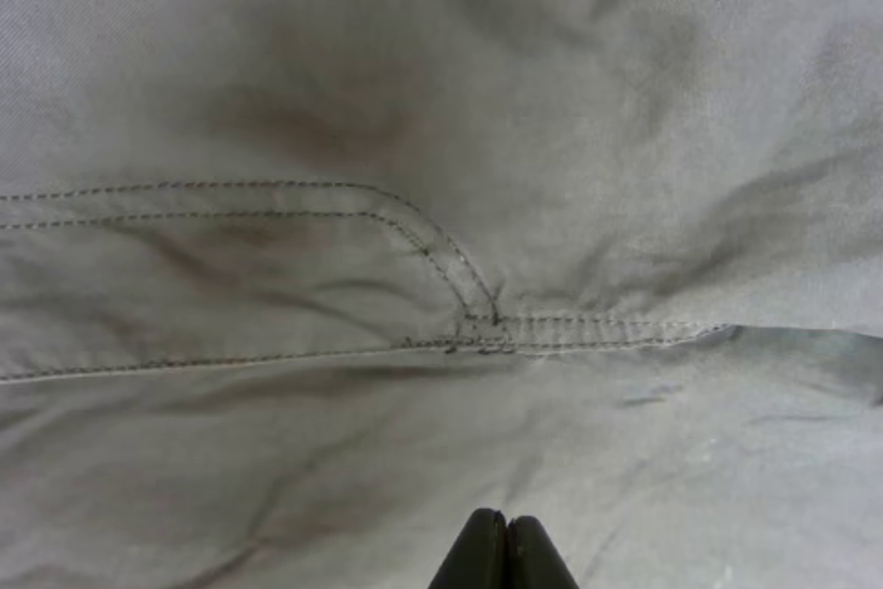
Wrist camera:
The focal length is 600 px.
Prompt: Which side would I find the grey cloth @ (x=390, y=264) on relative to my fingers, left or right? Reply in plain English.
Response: Left, as far as I can tell.

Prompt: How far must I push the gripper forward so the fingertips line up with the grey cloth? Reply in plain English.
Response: 7.5 cm.

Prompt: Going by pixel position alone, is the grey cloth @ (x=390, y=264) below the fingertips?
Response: No.

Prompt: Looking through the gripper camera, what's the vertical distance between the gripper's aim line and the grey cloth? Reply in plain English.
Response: Around 2.0 cm up, I think.

